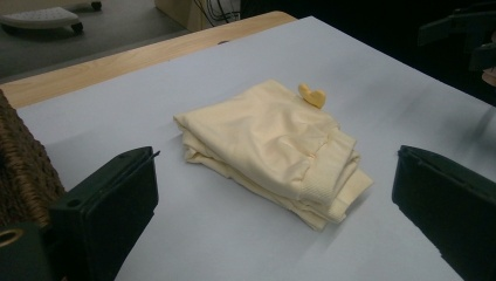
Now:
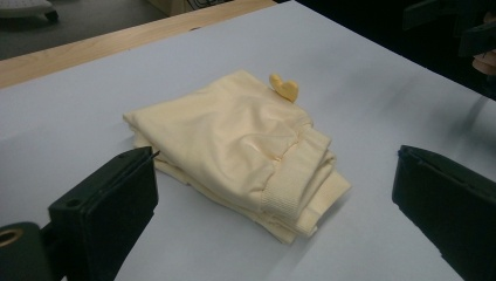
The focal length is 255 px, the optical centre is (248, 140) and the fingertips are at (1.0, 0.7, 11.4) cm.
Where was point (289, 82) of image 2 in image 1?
[317, 91]
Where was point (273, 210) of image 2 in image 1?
[310, 197]
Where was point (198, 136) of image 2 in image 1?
[241, 135]
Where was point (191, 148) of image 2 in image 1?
[236, 145]
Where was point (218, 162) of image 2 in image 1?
[261, 158]
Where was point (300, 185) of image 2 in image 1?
[333, 177]
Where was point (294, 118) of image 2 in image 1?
[322, 122]
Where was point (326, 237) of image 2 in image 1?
[352, 226]
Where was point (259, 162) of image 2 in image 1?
[296, 157]
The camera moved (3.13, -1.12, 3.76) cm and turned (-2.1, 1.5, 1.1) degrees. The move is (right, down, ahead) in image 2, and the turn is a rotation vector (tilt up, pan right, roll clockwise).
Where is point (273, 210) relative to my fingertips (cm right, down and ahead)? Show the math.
Same point in image 1: (310, 197)
Lens distortion: small
With the camera's turn undone = (310, 197) rotated by (2.1, -1.5, -1.1) degrees = (304, 186)
Disparity in x = 304 - 273 = 31 px
Pixels from centre = 304 - 248 = 56 px
Depth = (focal length · move right - pixels from centre · move ahead) / disparity = (255 · 3.13 - 56 · 3.76) / 31 = (798.15 - 210.56) / 31 = 587.59 / 31 = 19.0 cm
Right of the camera = (x - centre x) · depth / focal length = (273 - 248) · 19.0 / 255 = 1.9 cm
Down from the camera = (y - centre y) · depth / focal length = (210 - 140) · 19.0 / 255 = 5.2 cm
Offset = (right, down, depth) - fingertips = (1.9, 5.2, 19.0) - (1.0, 0.7, 11.4) = (0.9, 4.5, 7.6) cm
Between the fingers? no
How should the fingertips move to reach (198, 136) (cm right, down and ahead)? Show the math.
Same point in image 1: (241, 135)
Lens distortion: small
With the camera's turn undone = (241, 135) rotated by (2.1, -1.5, -1.1) degrees = (234, 126)
Disparity in x = 234 - 198 = 36 px
Pixels from centre = 234 - 248 = -14 px
Depth = (focal length · move right - pixels from centre · move ahead) / disparity = (255 · 3.13 - (-14) · 3.76) / 36 = (798.15 - (-52.64)) / 36 = 850.79 / 36 = 23.6 cm
Right of the camera = (x - centre x) · depth / focal length = (198 - 248) · 23.6 / 255 = -4.6 cm
Down from the camera = (y - centre y) · depth / focal length = (136 - 140) · 23.6 / 255 = -0.4 cm
Offset = (right, down, depth) - fingertips = (-4.6, -0.4, 23.6) - (1.0, 0.7, 11.4) = (-5.6, -1.1, 12.2) cm
Between the fingers? no
